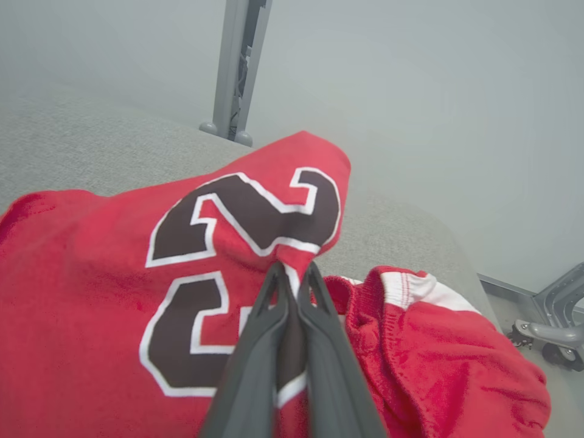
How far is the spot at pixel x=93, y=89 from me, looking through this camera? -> 626mm
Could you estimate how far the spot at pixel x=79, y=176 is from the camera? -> 240mm
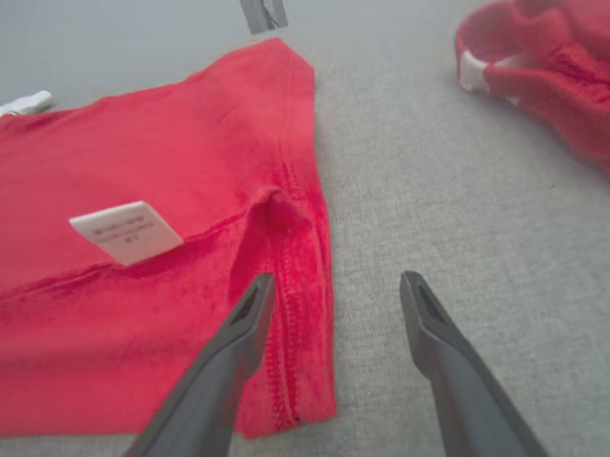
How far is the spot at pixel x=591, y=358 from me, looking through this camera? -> 89mm
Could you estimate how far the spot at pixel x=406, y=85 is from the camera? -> 194mm
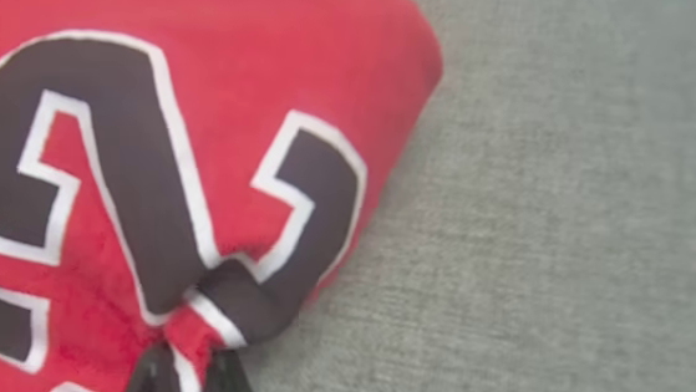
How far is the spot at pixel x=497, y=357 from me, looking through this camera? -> 97mm
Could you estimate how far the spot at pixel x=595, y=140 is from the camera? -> 126mm
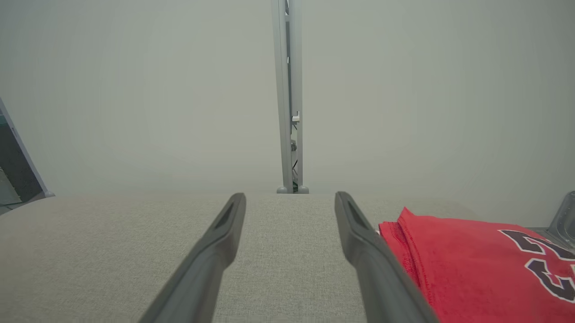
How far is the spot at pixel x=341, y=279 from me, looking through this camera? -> 271mm
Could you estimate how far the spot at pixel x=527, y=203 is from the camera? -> 726mm
